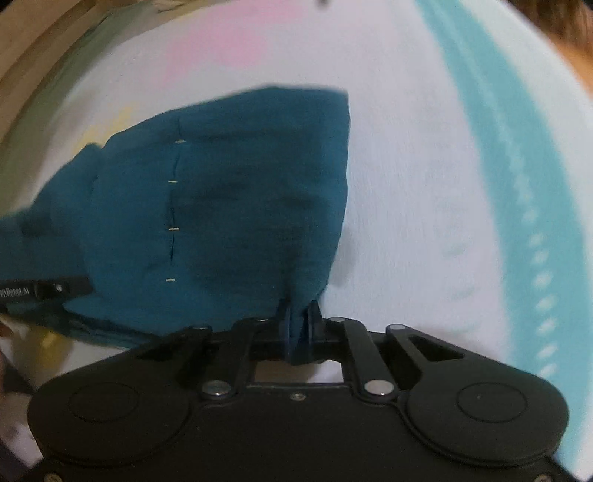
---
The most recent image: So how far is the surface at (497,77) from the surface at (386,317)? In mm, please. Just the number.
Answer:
268
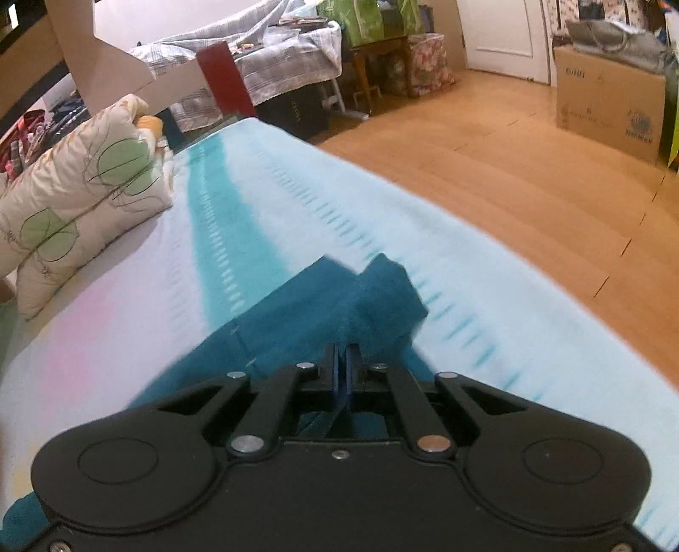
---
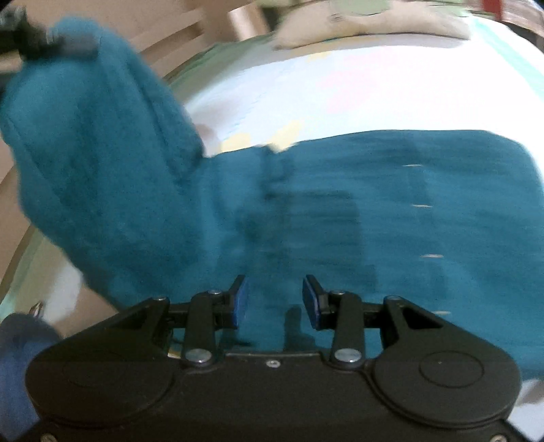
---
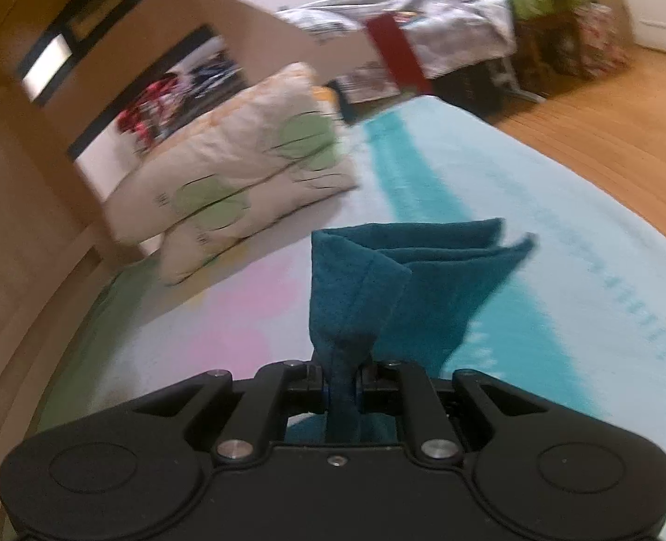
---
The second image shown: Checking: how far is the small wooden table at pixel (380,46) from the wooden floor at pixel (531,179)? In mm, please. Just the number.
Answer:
1000
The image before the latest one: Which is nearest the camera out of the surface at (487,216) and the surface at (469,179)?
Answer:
surface at (487,216)
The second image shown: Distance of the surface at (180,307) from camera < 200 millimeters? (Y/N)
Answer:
N
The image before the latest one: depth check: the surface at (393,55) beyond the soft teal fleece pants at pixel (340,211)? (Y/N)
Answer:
Y
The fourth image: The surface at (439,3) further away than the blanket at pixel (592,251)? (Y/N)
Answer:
Y
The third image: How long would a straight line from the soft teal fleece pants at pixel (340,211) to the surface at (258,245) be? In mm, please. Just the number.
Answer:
67
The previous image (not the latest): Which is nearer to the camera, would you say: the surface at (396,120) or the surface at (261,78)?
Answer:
surface at (396,120)
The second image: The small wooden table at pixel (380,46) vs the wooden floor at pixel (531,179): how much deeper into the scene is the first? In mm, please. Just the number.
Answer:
388
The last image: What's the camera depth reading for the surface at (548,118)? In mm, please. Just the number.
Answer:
1074
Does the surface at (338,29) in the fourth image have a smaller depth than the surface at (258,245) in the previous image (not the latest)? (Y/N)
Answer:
N
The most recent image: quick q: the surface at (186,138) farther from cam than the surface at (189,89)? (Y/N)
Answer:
N
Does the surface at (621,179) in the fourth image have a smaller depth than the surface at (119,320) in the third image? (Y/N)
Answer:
N
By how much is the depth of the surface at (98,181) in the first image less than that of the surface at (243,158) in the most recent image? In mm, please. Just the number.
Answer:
395
